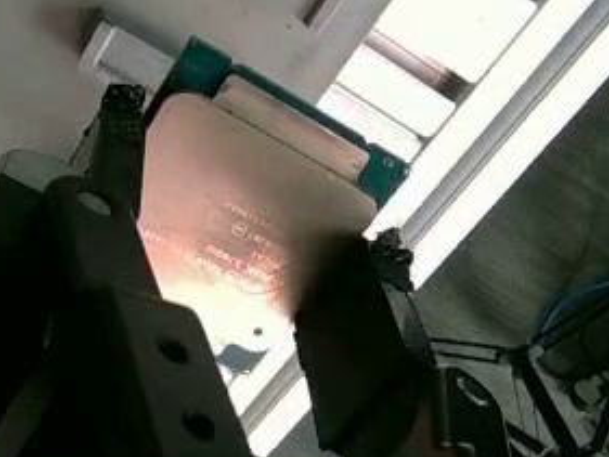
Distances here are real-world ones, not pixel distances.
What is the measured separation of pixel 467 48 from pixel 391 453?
200 millimetres

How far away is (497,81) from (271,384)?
0.147 meters

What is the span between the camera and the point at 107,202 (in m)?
0.109

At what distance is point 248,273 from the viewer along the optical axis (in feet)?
0.503

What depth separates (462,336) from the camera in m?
1.456

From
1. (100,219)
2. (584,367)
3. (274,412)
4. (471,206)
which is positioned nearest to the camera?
(100,219)

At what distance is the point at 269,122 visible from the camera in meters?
0.142

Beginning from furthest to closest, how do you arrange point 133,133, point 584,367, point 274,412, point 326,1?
point 584,367 > point 274,412 > point 326,1 > point 133,133

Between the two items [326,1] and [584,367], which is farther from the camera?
[584,367]

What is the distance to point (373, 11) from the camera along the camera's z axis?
27.8 cm

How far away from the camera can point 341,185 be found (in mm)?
147

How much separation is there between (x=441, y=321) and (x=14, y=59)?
4.025ft

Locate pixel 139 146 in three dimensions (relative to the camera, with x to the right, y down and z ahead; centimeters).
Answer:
(-2.5, -1.3, 13.0)

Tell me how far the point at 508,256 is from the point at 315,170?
1.280m

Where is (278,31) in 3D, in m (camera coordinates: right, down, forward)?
(-0.009, -0.062, 0.275)

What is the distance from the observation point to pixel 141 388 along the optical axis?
0.076 meters

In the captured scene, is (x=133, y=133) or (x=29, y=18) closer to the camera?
(x=133, y=133)

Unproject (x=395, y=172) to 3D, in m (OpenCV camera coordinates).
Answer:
(0.015, -0.009, 0.150)

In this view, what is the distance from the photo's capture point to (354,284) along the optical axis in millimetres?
150

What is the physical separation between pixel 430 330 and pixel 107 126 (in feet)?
4.420

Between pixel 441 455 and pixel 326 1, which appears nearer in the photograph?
pixel 441 455

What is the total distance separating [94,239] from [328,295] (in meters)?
0.064

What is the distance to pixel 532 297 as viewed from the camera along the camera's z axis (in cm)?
143.0
